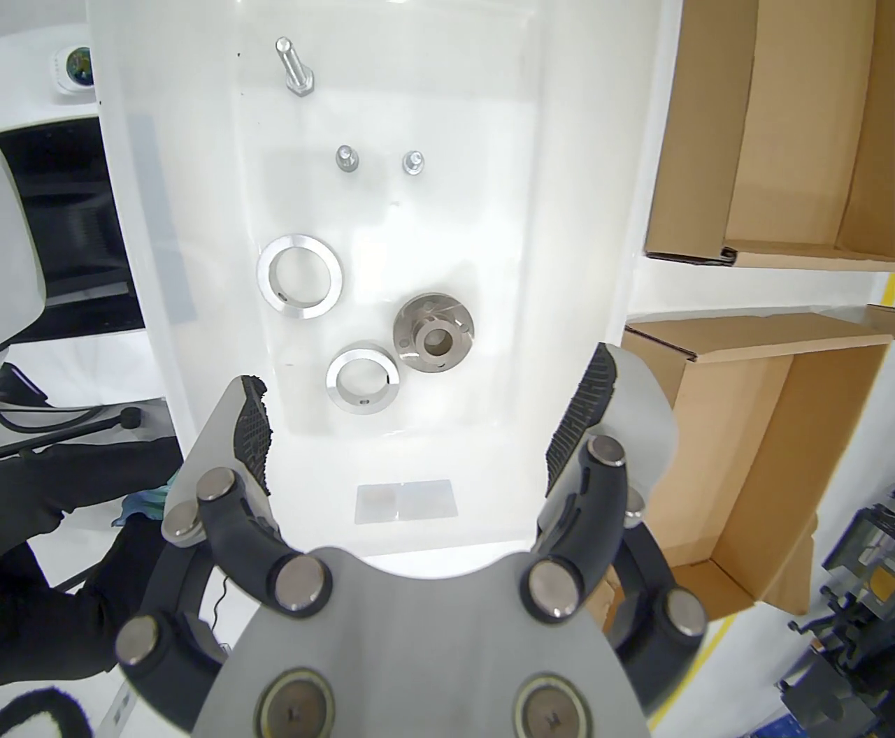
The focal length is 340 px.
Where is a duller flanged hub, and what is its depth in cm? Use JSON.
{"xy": [406, 335], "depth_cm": 22.4}
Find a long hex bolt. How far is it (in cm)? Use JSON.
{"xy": [292, 67], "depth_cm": 16.0}
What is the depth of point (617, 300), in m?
0.246
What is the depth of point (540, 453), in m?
0.289
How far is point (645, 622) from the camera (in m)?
0.062
